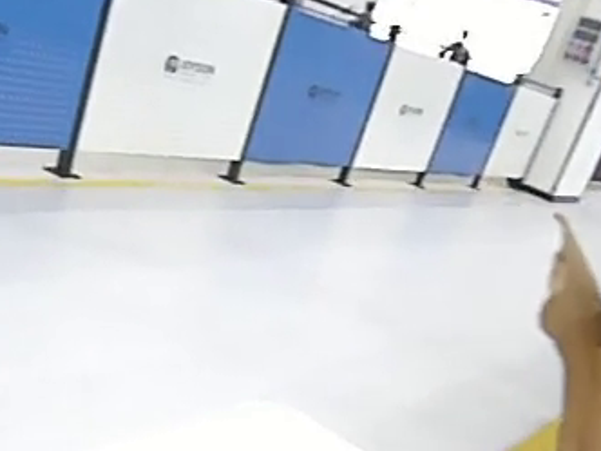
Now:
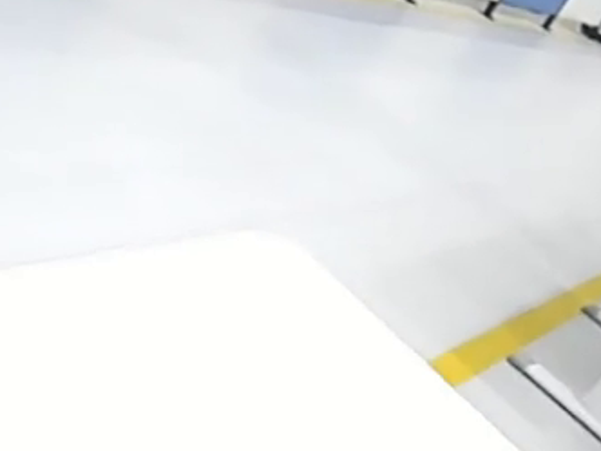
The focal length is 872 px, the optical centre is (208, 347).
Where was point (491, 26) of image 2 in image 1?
[423, 194]
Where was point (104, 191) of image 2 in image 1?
[94, 398]
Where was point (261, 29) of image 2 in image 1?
[214, 231]
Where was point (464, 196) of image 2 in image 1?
[433, 349]
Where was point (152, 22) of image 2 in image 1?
[114, 239]
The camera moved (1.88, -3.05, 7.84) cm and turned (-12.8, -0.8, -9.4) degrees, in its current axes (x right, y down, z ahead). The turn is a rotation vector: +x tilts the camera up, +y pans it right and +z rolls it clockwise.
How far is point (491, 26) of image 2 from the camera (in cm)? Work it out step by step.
Match in image 1: (423, 194)
Lens distortion: small
With the camera's turn undone = (423, 194) rotated by (12.8, 0.8, 9.4) degrees = (490, 23)
Shift in y = 23 - 26 = -3 px, too small to triangulate
Depth ~ 583.7 cm
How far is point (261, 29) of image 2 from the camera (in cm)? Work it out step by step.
Match in image 1: (214, 231)
Lens distortion: small
With the camera's turn undone = (214, 231) rotated by (12.8, 0.8, 9.4) degrees = (263, 28)
Shift in x = 263 - 261 = 2 px, too small to triangulate
Depth ~ 383.3 cm
